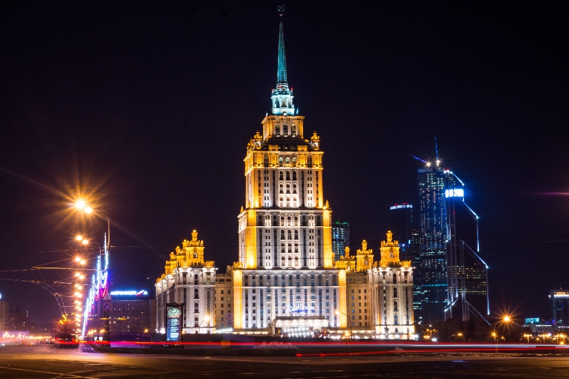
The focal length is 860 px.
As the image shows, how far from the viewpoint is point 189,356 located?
7588cm

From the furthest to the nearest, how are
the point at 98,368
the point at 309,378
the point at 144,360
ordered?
the point at 144,360 → the point at 98,368 → the point at 309,378

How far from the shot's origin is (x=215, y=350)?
7875cm

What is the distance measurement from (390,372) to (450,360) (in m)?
15.0

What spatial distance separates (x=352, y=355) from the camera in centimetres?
7900

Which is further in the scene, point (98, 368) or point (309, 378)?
point (98, 368)

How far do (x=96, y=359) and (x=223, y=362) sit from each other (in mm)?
10541

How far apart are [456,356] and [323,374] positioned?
28.3 meters

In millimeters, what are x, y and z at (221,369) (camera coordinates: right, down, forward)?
(-3975, 11328, 54062)

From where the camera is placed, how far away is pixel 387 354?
79.3 meters

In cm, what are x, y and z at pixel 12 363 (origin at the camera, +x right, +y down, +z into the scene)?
(-1946, 1246, 6147)

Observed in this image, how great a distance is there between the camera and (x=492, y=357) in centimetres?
6919

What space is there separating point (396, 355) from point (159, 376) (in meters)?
35.6

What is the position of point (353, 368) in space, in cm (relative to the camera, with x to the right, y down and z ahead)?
(434, 1128, 5400)

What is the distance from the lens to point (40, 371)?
51.2 meters

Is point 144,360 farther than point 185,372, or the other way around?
point 144,360

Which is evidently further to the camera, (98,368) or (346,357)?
(346,357)

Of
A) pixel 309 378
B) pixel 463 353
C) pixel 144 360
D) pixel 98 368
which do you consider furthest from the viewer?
pixel 463 353

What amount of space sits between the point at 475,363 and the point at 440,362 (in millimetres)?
3665

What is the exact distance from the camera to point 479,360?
64.6 m

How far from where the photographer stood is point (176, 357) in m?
74.5

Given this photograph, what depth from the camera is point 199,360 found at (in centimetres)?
6750

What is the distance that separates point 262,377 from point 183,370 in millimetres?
8925
